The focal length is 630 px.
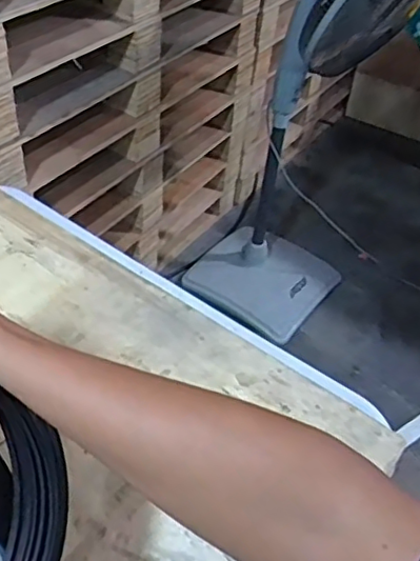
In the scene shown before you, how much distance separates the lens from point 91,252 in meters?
0.905

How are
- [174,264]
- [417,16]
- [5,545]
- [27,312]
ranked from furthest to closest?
[174,264] > [417,16] > [27,312] > [5,545]

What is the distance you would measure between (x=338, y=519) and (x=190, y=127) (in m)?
1.519

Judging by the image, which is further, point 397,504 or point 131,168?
point 131,168

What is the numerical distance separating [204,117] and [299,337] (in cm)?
68.6

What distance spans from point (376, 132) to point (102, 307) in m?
2.205

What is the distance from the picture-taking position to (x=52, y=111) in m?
1.264

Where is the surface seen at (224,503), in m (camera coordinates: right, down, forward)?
(0.007, 0.113, 0.337)

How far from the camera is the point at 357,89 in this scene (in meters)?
2.622

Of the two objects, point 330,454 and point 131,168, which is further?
point 131,168

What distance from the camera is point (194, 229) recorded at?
83.17 inches

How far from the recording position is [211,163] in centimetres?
201.1

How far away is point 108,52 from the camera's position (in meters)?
1.340

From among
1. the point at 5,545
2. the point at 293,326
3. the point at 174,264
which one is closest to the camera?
the point at 5,545

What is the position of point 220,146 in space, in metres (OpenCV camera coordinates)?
(0.033, -0.423, 1.982)

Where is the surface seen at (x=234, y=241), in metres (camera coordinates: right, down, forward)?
(0.073, -0.122, 1.966)

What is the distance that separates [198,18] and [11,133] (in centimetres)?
62.5

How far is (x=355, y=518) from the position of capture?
313 millimetres

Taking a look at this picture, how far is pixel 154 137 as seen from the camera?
5.155 feet

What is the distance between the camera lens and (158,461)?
34.4 centimetres

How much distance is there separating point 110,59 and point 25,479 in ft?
3.534

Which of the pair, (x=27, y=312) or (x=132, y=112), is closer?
(x=27, y=312)

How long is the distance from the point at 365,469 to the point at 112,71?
3.903 feet
